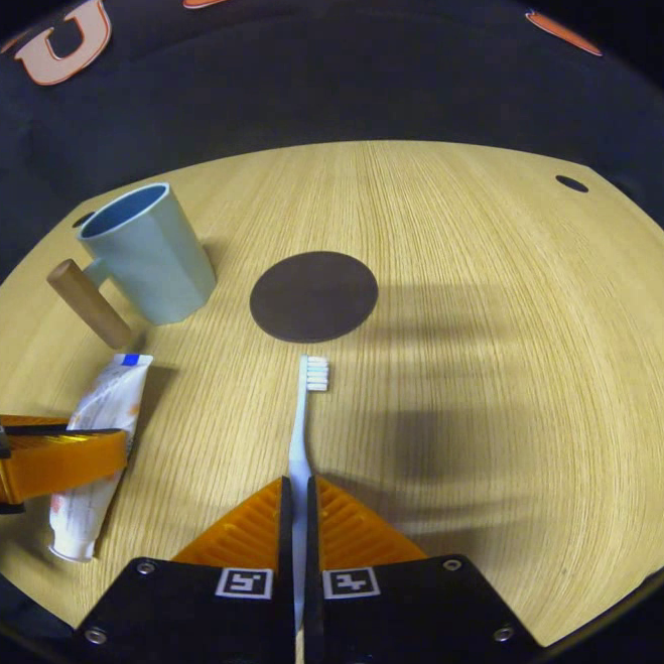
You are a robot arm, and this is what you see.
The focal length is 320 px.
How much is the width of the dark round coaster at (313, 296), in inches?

About 3.7 in.

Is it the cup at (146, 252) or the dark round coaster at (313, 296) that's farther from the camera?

The dark round coaster.

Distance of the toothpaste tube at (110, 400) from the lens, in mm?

About 163 mm.

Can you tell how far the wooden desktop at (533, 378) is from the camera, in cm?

About 15.6 cm.

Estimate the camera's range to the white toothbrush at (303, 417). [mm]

About 169 mm.

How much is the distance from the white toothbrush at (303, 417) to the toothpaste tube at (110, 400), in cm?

About 11.2 cm.

